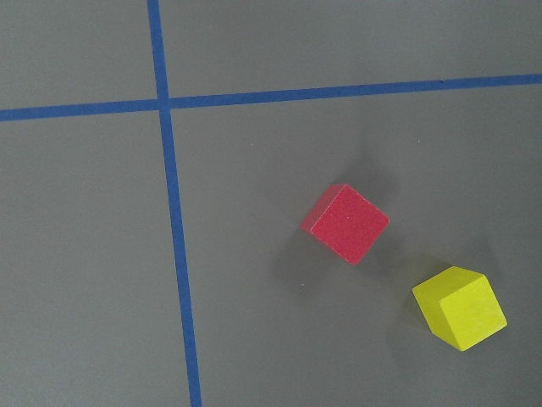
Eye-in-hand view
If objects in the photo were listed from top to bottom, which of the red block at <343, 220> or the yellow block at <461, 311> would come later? the yellow block
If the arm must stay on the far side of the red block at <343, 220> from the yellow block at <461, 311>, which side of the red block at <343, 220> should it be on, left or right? left
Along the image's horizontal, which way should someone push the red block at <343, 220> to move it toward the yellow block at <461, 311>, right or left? right
